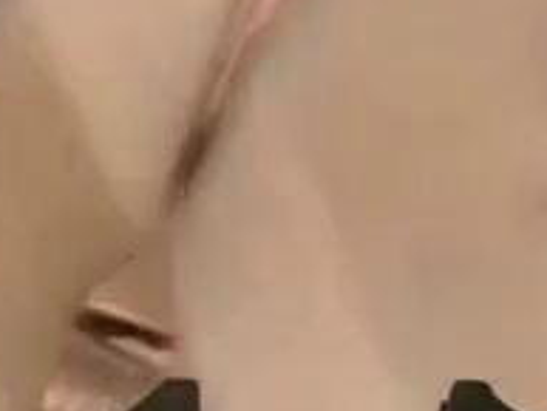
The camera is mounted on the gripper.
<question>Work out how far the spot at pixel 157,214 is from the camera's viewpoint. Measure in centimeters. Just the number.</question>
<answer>22.9</answer>
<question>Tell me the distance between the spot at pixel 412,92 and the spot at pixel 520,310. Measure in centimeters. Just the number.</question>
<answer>6.6</answer>
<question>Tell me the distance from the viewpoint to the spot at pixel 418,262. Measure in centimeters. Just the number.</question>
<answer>24.1</answer>
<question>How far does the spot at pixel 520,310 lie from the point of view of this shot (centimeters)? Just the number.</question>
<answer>24.7</answer>
